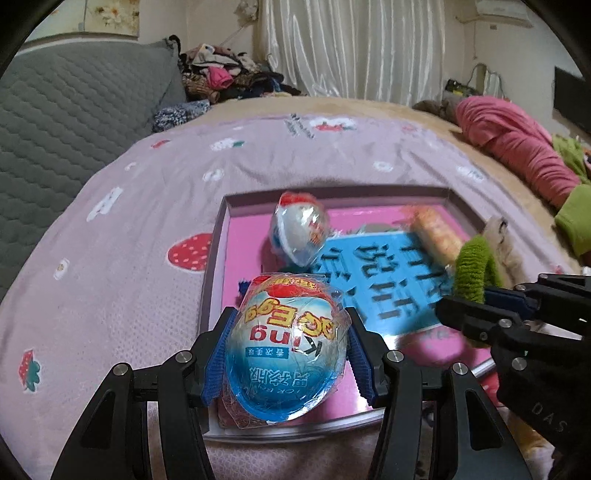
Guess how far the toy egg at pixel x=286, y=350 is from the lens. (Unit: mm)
73 millimeters
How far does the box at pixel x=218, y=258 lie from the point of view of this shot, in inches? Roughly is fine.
8 inches
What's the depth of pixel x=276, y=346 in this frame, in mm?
74 millimeters
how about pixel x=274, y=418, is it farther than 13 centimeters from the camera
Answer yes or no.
no
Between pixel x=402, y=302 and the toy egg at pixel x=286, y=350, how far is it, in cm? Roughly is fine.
14 centimeters
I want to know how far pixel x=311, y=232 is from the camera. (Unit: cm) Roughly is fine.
18 centimeters
